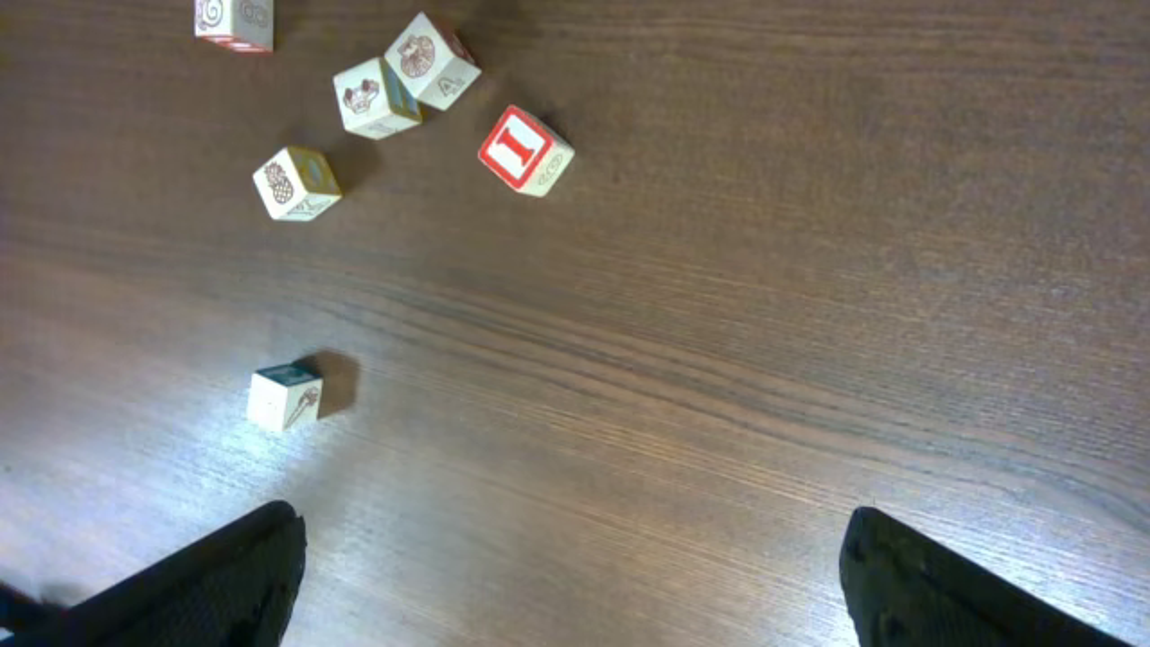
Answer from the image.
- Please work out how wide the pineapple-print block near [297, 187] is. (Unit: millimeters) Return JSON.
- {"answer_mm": 41}
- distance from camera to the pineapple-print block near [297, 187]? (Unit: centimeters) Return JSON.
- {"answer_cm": 32.7}
